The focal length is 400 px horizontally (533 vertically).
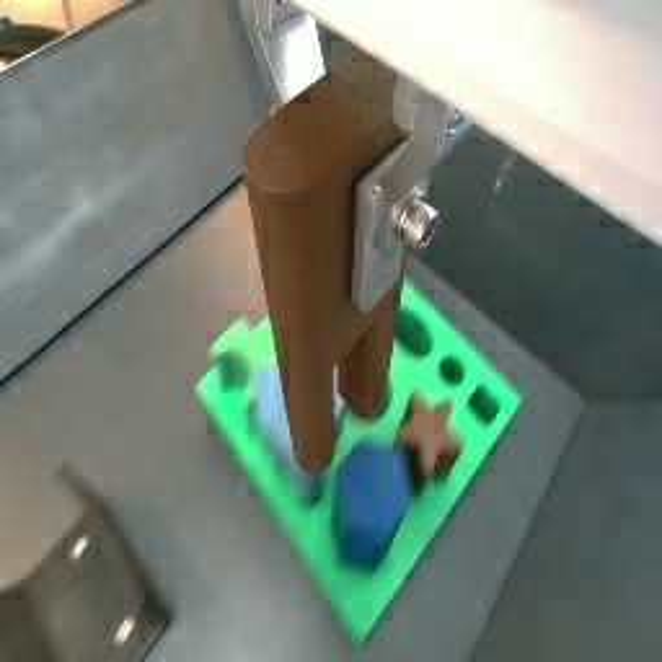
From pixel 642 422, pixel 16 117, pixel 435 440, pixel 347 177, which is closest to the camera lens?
pixel 347 177

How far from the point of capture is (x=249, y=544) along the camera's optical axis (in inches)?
15.25

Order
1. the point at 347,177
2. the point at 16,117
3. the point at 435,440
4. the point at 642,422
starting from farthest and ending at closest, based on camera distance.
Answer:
the point at 16,117
the point at 642,422
the point at 435,440
the point at 347,177

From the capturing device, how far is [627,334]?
0.401 m

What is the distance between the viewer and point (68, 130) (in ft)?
1.585

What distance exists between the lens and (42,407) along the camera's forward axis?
444mm

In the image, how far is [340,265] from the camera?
0.418 ft

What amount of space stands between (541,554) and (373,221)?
36.0cm

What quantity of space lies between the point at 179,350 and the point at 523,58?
0.462m

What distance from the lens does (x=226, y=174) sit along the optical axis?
23.16 inches

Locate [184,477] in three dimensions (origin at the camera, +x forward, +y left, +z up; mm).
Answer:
(414, 143, -113)

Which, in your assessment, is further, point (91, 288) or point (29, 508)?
point (91, 288)

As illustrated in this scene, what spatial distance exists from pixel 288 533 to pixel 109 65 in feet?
1.572

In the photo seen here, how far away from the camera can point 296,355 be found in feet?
0.479

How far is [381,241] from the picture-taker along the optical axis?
4.67 inches

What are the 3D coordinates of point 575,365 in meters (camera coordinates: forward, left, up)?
(0.448, -0.282, -0.029)

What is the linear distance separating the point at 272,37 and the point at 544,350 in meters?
0.451

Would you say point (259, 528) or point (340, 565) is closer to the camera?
point (340, 565)

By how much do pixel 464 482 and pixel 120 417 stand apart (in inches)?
14.18

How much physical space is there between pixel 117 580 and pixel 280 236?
1.199 ft

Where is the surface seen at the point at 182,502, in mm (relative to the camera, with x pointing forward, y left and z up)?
(403, 142, -130)

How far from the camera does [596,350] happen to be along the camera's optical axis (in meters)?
0.427
